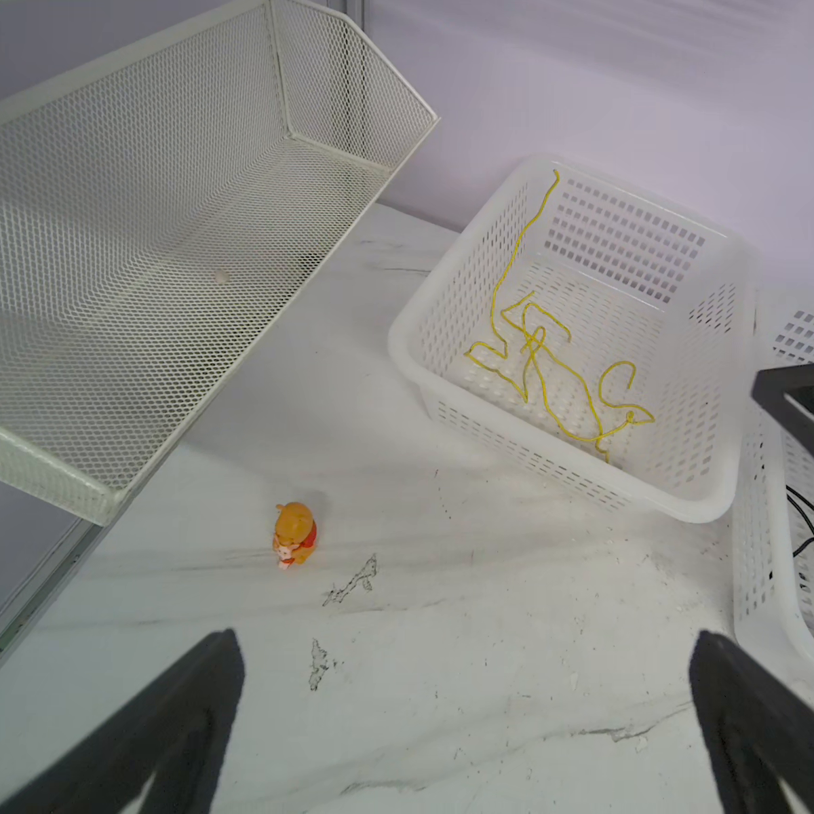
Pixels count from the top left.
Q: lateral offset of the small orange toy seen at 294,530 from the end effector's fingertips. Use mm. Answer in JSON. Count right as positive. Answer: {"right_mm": -116}
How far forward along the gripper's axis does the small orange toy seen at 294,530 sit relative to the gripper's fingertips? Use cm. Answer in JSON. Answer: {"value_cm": 18.1}
